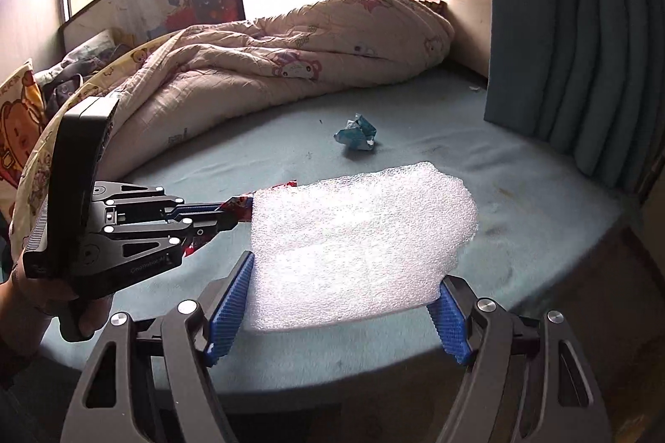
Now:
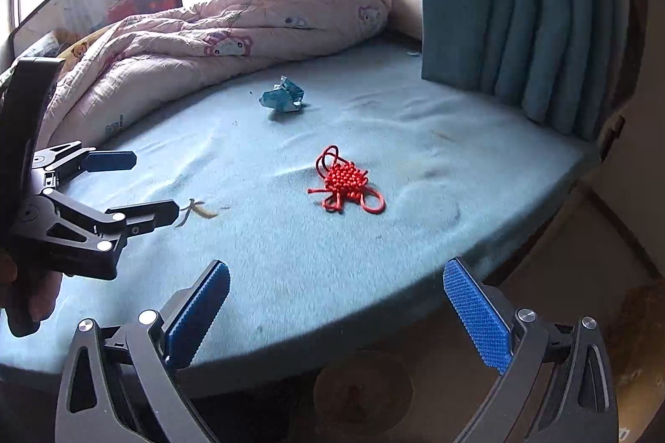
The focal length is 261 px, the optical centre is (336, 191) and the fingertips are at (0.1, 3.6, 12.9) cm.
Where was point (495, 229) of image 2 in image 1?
[538, 287]
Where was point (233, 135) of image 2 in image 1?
[307, 169]
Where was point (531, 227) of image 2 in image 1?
[568, 285]
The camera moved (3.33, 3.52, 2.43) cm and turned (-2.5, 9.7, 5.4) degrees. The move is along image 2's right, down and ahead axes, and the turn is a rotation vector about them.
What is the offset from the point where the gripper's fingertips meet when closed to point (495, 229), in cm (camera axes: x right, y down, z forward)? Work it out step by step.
Same point in image 1: (538, 287)
Lens distortion: too large to triangulate
Depth ≈ 19.3 cm
Right of the camera ≈ 13.8 cm
Down from the camera ≈ 3.3 cm
From the fingertips = (right, down, depth) − fingertips = (13.8, 3.3, 19.3) − (0.1, 3.6, 12.9) = (13.7, -0.3, 6.4) cm
Between the fingers? no
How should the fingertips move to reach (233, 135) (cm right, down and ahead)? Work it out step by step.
Same point in image 1: (307, 169)
Lens distortion: too large to triangulate
Depth ≈ 32.4 cm
Right of the camera ≈ -13.7 cm
Down from the camera ≈ -7.5 cm
From the fingertips = (right, down, depth) − fingertips = (-13.7, -7.5, 32.4) − (0.1, 3.6, 12.9) = (-13.8, -11.1, 19.5) cm
Between the fingers? no
